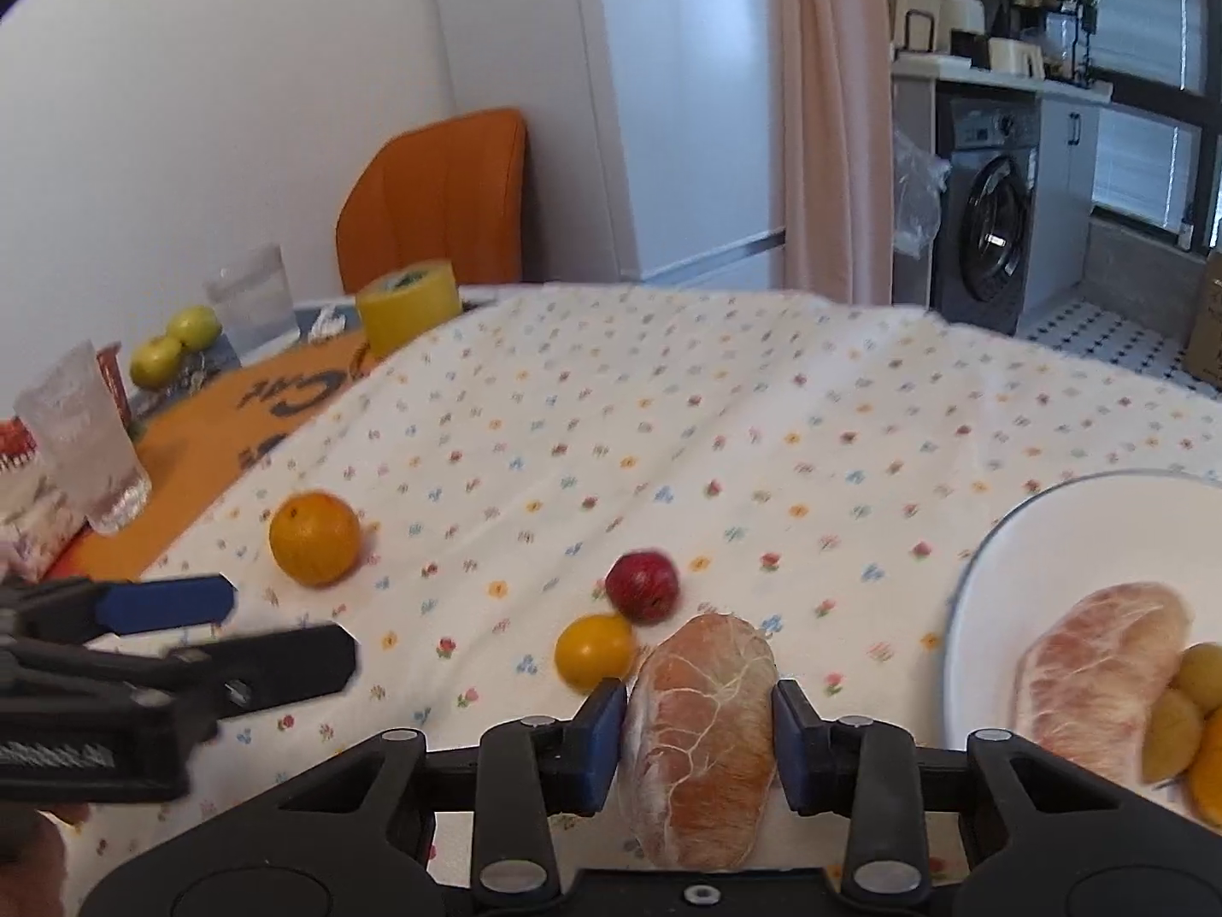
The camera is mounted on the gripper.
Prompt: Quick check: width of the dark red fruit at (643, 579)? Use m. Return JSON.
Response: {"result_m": 0.025}

